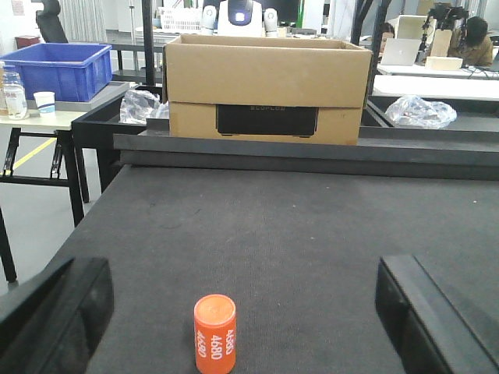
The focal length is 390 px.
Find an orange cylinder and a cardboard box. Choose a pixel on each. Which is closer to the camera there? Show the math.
Orange cylinder: at (214, 309), depth ≈ 42.0 cm
Cardboard box: at (304, 85), depth ≈ 88.8 cm
Depths: 42.0 < 88.8
Answer: orange cylinder
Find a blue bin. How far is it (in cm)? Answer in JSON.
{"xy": [75, 72], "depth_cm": 144.8}
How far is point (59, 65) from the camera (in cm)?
144.3
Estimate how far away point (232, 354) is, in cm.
43.2
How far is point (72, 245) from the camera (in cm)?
66.2
